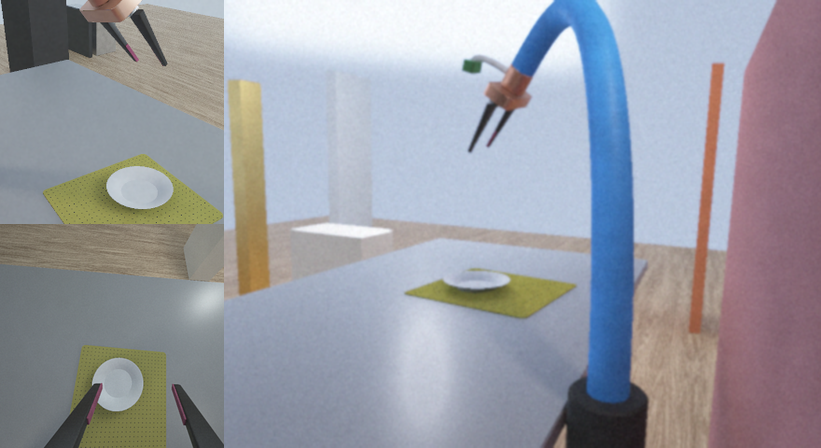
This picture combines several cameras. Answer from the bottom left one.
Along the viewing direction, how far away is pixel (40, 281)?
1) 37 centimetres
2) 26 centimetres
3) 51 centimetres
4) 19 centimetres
3
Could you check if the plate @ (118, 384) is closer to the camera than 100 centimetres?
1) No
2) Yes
2
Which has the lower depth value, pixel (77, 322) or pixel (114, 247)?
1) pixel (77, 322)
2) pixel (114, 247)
1
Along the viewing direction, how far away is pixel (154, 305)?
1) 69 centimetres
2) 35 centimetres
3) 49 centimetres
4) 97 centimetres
3
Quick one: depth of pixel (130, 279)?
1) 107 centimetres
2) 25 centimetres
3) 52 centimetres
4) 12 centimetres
3
